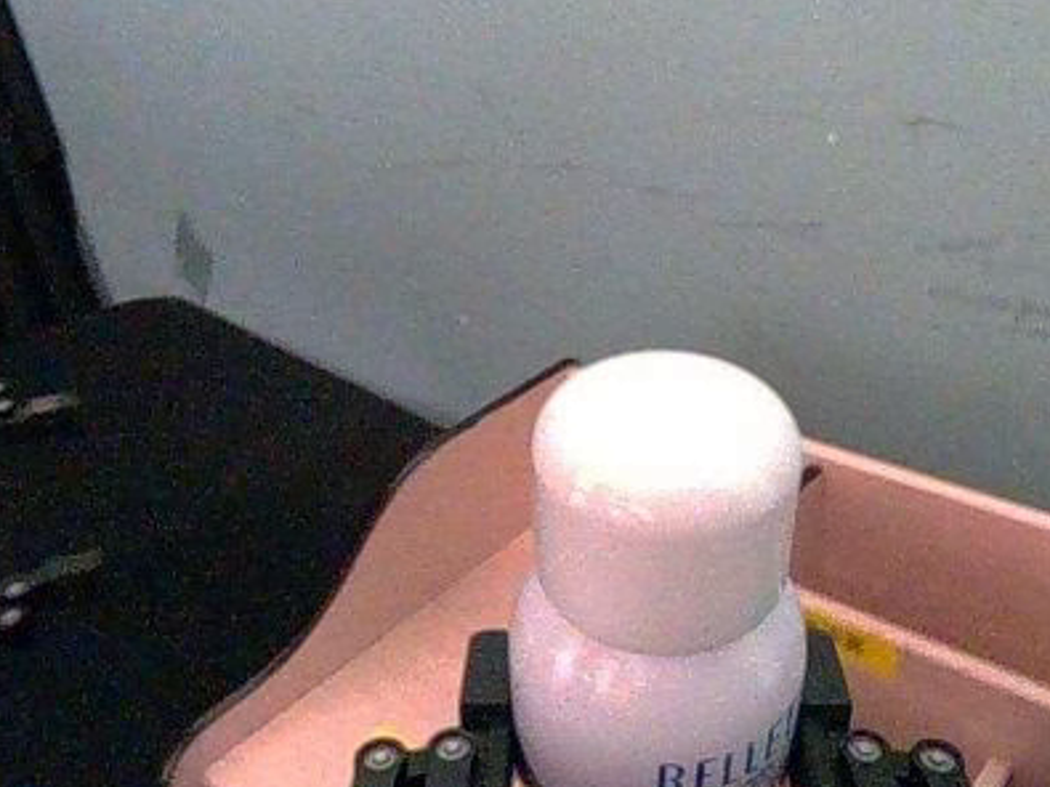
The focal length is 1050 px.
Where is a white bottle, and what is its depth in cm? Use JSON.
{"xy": [657, 623], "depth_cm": 12.2}
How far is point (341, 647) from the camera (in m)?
0.336
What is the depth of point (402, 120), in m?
0.552
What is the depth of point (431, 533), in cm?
35.7
